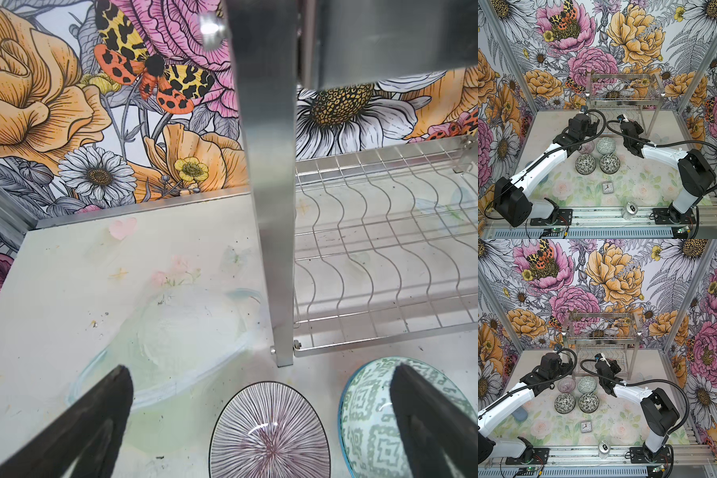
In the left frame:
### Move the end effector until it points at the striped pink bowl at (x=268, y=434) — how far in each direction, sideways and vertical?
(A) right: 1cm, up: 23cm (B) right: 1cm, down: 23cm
B

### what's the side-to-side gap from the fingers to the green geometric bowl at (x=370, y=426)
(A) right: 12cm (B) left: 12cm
A

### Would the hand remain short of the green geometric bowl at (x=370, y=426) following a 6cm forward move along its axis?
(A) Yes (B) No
A

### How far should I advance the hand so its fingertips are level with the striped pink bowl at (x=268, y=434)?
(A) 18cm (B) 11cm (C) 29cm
B

